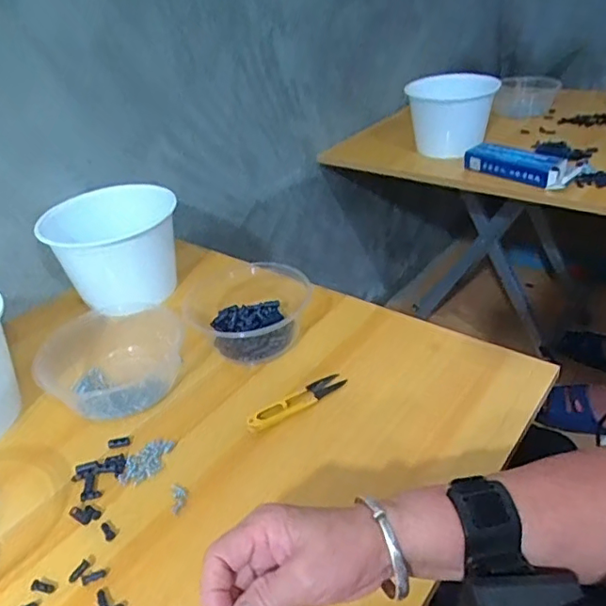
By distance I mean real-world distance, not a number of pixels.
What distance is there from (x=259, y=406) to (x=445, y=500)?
220 mm

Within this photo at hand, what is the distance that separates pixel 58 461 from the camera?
1.566 ft

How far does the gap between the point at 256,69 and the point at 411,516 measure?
70.4cm

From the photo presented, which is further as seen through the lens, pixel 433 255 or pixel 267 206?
pixel 433 255

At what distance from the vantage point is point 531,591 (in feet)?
0.97

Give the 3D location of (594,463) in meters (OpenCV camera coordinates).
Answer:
(0.178, 0.098, 0.334)

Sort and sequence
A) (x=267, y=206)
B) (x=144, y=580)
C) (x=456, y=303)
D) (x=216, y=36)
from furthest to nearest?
(x=456, y=303) > (x=267, y=206) > (x=216, y=36) > (x=144, y=580)

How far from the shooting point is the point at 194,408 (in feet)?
1.67

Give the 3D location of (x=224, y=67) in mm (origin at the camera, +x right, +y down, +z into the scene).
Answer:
(-112, -337, 781)

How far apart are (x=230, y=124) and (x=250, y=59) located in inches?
4.01

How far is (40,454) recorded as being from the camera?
0.49 meters

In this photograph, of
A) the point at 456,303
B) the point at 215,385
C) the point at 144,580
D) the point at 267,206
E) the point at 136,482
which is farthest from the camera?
the point at 456,303

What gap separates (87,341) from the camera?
0.56 m

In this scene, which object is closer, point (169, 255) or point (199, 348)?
point (199, 348)

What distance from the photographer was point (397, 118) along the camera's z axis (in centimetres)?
85.5

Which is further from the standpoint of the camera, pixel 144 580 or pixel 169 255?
pixel 169 255

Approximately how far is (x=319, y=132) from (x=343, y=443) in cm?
62.9

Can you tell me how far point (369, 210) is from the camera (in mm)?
1087

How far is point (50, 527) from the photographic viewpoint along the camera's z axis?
1.381ft

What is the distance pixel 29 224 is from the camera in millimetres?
637

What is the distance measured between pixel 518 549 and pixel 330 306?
13.83 inches

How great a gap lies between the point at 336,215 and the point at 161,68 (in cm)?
44.2

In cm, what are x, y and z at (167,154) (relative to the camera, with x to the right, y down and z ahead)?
(-18.2, -19.9, 73.3)
